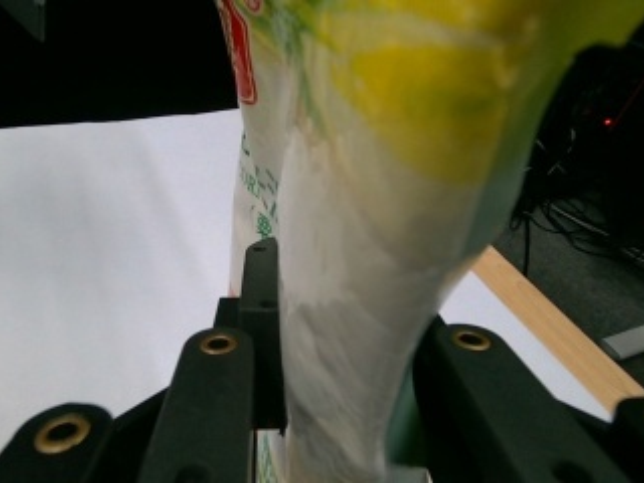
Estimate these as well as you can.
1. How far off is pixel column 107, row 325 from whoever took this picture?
33.0cm.
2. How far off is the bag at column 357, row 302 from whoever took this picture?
6.2cm.
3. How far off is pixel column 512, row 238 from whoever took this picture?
166.3cm.
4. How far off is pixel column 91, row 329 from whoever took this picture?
32.4cm.
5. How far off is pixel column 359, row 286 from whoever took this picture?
6.1cm.
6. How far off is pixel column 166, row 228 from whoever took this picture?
42.1cm.
